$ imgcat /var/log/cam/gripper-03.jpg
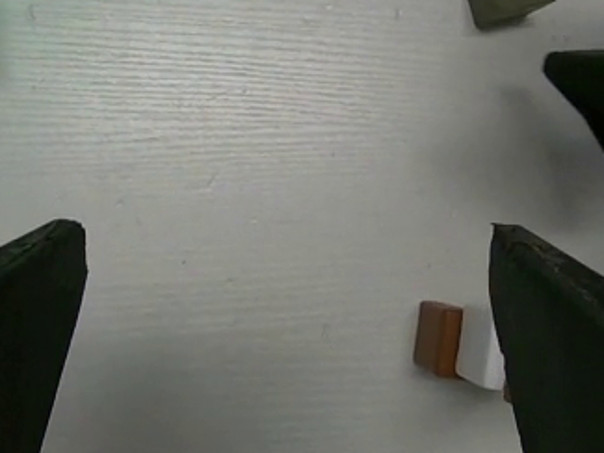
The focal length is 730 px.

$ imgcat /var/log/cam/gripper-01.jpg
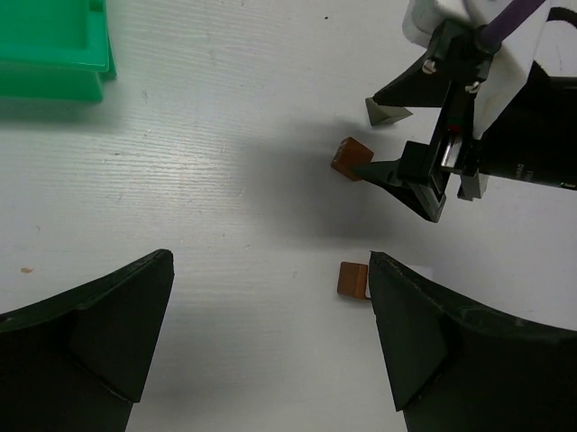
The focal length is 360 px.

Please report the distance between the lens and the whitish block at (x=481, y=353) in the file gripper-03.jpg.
297 mm
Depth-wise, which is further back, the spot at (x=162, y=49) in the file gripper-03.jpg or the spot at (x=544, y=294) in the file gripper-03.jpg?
The spot at (x=162, y=49) in the file gripper-03.jpg
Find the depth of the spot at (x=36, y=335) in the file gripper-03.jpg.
127 mm
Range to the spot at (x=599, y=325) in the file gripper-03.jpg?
93 mm
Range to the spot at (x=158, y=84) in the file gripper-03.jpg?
321 mm
